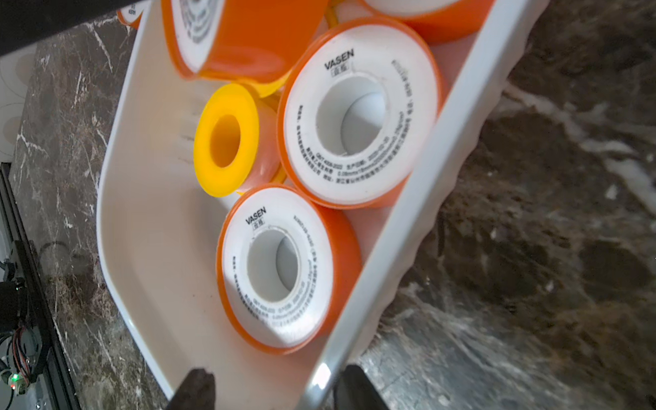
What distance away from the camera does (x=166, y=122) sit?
0.191 meters

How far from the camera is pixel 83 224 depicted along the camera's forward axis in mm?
331

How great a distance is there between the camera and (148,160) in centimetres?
19.1

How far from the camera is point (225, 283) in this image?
171mm

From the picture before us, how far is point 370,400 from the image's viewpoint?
0.082m

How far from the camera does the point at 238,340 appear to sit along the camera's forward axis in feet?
0.531

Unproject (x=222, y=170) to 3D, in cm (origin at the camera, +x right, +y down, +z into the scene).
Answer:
(-5.7, -1.7, 17.4)

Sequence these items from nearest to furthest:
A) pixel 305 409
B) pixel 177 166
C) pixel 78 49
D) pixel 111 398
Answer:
pixel 305 409
pixel 177 166
pixel 111 398
pixel 78 49

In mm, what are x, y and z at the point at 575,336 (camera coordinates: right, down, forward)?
(77, 39, 124)

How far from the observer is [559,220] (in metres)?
0.127

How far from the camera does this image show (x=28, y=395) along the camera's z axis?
38.7 cm

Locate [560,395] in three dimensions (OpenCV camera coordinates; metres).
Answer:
(0.073, 0.057, 0.125)

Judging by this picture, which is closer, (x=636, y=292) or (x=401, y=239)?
(x=401, y=239)

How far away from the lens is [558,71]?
0.421ft

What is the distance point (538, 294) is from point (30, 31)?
169 mm

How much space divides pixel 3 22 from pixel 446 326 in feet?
0.544

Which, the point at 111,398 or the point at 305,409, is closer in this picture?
the point at 305,409

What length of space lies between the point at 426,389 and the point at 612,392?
0.056 metres

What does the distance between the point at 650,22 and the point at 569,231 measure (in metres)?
0.063

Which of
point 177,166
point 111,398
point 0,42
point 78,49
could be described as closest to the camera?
point 0,42

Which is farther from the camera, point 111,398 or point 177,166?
point 111,398

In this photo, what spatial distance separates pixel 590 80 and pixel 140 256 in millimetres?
211

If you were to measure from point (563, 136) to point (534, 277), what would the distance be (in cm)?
4.6
